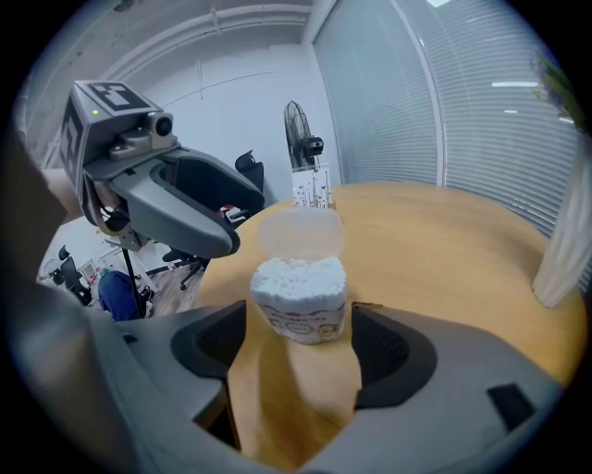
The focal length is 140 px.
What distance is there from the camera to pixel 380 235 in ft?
0.822

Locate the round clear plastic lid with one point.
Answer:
(299, 233)

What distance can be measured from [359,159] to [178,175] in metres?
1.384

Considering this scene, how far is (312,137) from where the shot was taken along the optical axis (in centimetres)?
105.5

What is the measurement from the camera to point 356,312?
0.230 ft

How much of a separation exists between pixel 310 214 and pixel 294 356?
0.130 meters

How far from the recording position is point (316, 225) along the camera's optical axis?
11.0 cm

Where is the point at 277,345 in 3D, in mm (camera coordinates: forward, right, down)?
(116, -20, 111)

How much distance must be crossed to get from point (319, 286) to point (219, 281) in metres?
0.207

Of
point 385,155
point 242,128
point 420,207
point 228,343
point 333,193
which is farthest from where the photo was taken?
point 242,128

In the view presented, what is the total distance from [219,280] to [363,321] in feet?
0.778

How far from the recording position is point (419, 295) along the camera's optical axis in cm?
12.5

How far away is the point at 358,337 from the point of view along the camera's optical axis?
0.213 feet

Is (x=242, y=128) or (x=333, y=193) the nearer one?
(x=333, y=193)

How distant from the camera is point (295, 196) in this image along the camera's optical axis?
33.1 cm

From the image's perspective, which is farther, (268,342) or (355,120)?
(355,120)

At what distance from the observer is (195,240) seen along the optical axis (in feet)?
0.223

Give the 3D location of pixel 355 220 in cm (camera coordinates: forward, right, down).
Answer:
(32.8, 14.5, -3.3)
